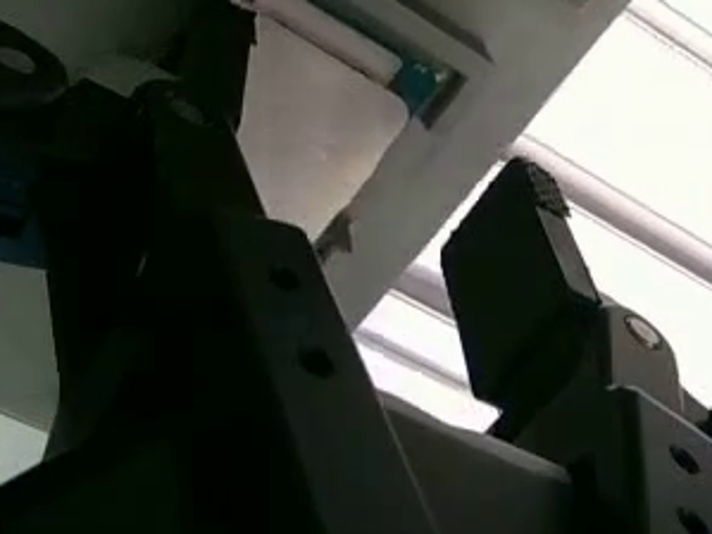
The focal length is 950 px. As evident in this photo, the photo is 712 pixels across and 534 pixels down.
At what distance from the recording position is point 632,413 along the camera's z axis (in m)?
0.10

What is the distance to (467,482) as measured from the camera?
0.09 meters

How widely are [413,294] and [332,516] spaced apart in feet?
0.51

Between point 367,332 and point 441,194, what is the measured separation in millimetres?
44

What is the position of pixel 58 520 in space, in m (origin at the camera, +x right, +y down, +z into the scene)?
(-0.021, 0.018, 0.068)

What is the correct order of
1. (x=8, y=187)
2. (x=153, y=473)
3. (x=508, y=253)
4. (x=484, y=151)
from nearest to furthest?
(x=153, y=473)
(x=8, y=187)
(x=508, y=253)
(x=484, y=151)

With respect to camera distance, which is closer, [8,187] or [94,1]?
[8,187]

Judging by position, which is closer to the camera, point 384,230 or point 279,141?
point 279,141

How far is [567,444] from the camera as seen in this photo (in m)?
0.11

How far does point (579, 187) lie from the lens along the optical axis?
207 mm

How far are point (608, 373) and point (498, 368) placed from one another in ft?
0.08

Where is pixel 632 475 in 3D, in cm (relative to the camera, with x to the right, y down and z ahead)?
(2.6, 1.9, 9.3)

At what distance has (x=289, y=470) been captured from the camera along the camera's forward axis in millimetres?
70

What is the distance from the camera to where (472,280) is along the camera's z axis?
0.15 metres

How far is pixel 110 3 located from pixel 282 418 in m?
0.12

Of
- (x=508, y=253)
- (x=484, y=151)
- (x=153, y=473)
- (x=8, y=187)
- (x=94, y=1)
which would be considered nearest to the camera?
(x=153, y=473)

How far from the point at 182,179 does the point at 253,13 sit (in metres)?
0.06

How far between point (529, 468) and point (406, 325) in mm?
129

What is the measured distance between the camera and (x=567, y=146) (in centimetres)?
20.0

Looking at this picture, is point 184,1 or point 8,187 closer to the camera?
point 8,187

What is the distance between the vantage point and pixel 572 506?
9.5 centimetres

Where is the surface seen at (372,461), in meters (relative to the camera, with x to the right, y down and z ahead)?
(0.001, 0.015, 0.075)

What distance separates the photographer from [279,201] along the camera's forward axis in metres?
0.18
